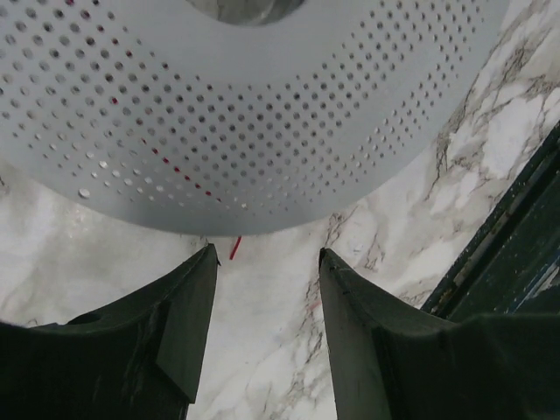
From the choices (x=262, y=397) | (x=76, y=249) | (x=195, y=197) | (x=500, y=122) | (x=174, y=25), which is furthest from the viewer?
(x=262, y=397)

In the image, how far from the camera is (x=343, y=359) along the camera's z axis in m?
0.091

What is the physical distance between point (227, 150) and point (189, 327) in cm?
5.9

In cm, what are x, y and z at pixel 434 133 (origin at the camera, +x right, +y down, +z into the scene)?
(6.2, -3.3, 13.9)

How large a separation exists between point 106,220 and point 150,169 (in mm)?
86

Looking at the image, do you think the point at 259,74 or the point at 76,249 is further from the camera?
the point at 76,249

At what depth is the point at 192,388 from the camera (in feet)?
0.353

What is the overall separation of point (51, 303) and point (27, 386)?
0.589 feet

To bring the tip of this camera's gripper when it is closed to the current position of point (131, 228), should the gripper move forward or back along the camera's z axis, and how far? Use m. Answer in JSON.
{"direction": "forward", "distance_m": 0.039}

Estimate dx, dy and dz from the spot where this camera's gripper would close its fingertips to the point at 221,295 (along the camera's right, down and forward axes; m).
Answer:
(-0.032, 0.033, 0.071)

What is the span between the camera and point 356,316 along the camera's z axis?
0.078 metres

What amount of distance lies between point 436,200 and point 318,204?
5.31 inches

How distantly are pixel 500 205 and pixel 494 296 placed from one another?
0.297 ft

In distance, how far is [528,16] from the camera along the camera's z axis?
0.663ft

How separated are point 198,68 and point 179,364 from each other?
87 mm

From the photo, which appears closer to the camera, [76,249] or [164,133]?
[164,133]

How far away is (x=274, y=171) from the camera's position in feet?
0.417

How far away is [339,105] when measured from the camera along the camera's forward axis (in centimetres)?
12.5

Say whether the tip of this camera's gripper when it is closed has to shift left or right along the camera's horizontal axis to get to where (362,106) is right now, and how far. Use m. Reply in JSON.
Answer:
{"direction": "right", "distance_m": 0.036}

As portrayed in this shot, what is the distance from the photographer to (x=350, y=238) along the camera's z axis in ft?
0.754

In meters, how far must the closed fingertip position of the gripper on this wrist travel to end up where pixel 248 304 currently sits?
0.091

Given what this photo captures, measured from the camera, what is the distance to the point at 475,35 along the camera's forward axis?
0.414ft

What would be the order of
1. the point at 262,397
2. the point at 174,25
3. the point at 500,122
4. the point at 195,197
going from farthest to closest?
the point at 262,397 > the point at 500,122 > the point at 195,197 > the point at 174,25

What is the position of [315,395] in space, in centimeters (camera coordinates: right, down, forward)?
(2.7, 15.0, 28.2)

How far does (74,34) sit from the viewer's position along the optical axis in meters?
0.094

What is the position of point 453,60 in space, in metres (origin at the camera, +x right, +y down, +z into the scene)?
(0.065, -0.058, 0.128)

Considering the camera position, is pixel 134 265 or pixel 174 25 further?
pixel 134 265
